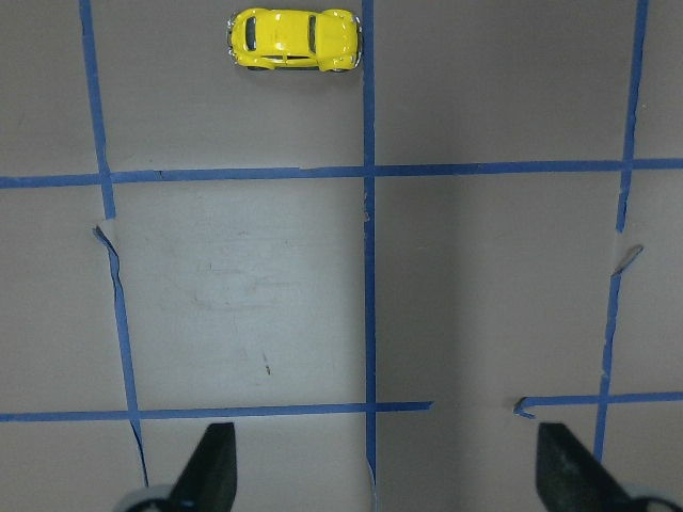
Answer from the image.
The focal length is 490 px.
distance, fingertips to the car - 34.6cm
